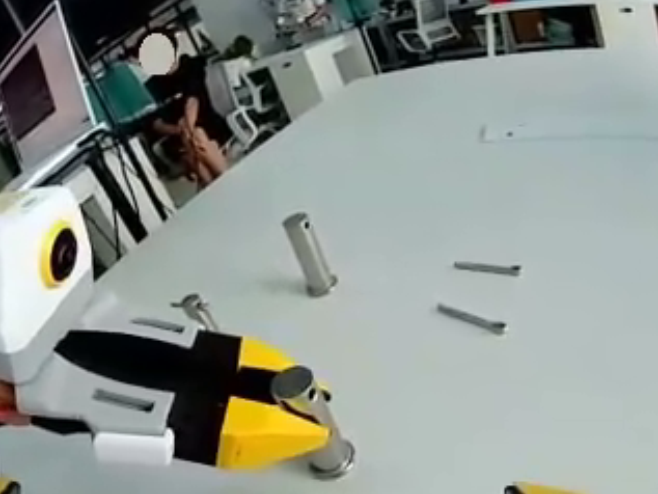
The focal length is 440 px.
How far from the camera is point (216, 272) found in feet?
1.434

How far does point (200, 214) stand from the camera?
614 millimetres

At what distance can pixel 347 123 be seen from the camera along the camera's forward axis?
0.777 metres

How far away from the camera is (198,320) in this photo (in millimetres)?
275

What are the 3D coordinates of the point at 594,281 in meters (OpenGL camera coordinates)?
(0.182, -0.017, -0.259)

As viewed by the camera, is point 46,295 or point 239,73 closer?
point 46,295

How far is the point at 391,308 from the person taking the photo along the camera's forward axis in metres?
0.306

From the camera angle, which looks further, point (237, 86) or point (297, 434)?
point (237, 86)

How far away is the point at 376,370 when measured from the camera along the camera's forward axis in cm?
25.8

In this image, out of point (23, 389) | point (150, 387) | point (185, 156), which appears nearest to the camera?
point (23, 389)

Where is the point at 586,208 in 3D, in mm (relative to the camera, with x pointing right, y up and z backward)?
(222, 38, -330)

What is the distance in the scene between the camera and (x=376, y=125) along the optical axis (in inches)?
27.81

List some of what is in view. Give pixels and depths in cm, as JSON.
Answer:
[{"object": "held pin", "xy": [308, 414], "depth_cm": 17.6}]

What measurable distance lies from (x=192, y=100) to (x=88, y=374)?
228.7 cm

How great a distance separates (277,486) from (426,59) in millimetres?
4925

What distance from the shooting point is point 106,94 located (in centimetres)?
169.2

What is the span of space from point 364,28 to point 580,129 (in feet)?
12.812

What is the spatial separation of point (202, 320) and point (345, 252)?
0.517ft
